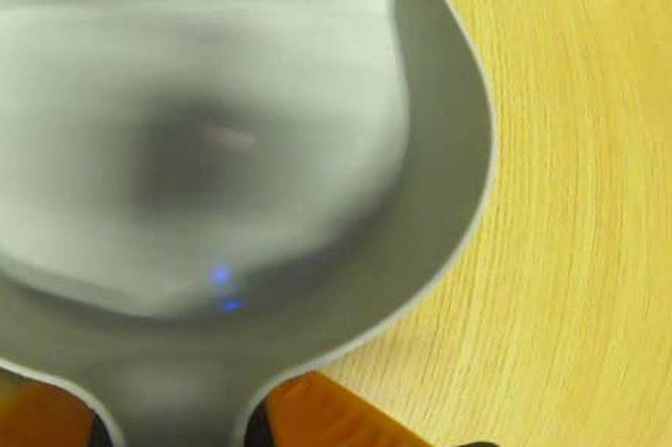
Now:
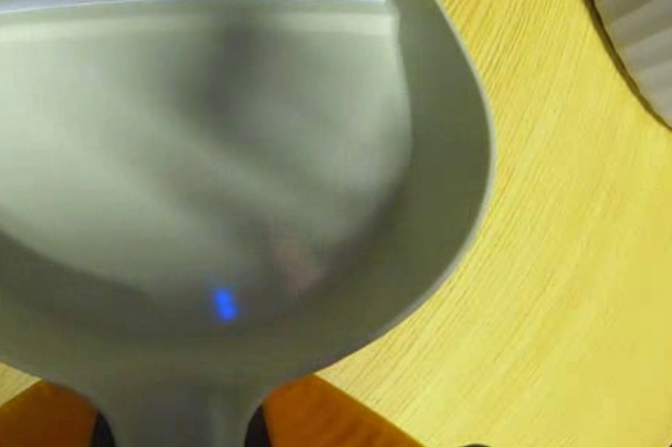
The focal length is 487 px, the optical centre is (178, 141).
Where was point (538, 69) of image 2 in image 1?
out of view
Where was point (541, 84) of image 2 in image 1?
out of view
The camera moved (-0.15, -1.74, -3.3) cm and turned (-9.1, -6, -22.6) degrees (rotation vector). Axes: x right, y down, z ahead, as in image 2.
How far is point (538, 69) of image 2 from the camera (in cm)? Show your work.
Match in image 1: out of view, so can't triangulate
Depth ≈ 19.6 cm
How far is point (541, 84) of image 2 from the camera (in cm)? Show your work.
Match in image 1: out of view, so can't triangulate
Depth ≈ 19.4 cm
